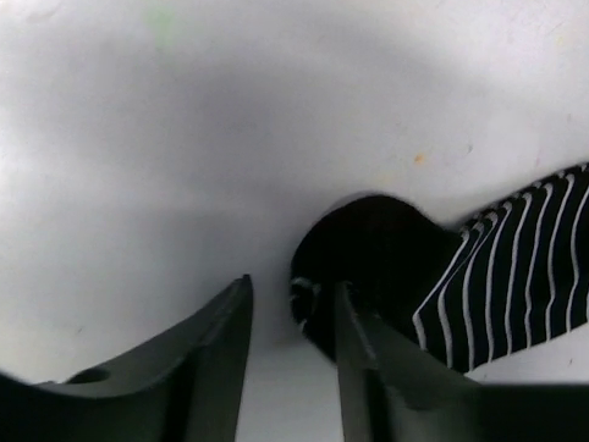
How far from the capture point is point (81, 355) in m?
0.14

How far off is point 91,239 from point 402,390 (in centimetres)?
9.7

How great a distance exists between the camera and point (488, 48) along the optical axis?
0.521ft

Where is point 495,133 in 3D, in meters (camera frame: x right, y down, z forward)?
(0.073, -0.032, 0.172)

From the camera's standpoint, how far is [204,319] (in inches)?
4.22

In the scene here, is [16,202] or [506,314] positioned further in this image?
[506,314]

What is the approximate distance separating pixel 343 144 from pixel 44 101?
0.08m

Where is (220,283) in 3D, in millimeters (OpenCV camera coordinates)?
(-23, 20, 149)

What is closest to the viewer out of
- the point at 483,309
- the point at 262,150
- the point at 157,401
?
the point at 157,401

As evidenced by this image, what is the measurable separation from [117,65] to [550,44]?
0.15 m

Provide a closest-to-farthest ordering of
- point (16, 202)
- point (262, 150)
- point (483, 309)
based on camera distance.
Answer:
point (16, 202), point (262, 150), point (483, 309)

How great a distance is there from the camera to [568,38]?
0.17 metres

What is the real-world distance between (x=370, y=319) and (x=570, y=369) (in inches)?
7.67

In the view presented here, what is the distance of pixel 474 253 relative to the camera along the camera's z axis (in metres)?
0.18

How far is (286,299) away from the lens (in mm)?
161

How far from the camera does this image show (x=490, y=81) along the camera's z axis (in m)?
0.16

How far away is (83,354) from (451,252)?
12.7cm

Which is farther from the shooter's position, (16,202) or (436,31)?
(436,31)

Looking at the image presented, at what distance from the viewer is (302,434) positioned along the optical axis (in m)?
0.18

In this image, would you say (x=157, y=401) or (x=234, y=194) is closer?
(x=157, y=401)

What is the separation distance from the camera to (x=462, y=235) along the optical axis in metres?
0.17

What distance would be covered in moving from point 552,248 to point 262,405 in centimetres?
13.3

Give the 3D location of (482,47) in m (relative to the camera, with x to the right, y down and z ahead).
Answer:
(0.062, -0.058, 0.158)
